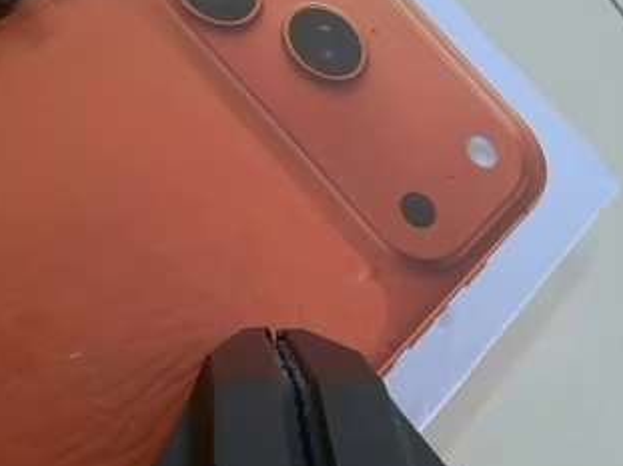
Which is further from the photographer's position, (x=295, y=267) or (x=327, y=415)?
(x=295, y=267)

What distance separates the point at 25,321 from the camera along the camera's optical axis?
0.092m

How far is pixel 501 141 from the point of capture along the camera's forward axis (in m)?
0.144

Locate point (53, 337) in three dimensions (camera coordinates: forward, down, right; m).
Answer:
(0.092, 0.013, -0.031)

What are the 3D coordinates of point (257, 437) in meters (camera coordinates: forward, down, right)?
(0.068, 0.018, -0.005)

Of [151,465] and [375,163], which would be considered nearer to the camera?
[151,465]

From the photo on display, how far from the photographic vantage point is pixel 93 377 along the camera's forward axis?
3.64 inches

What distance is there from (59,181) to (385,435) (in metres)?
0.057

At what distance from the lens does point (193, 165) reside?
0.373 ft

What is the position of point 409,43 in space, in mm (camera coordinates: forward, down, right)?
(145, -33, 17)

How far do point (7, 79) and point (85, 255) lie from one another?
1.08 inches

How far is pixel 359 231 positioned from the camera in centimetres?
12.2

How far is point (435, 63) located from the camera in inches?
5.72

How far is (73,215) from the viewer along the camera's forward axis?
101 mm

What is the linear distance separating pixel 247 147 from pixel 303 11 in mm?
32

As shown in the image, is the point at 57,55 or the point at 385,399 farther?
the point at 57,55

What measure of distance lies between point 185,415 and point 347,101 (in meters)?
0.071

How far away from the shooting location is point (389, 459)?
2.67 inches

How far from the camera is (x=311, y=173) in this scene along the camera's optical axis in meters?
0.123
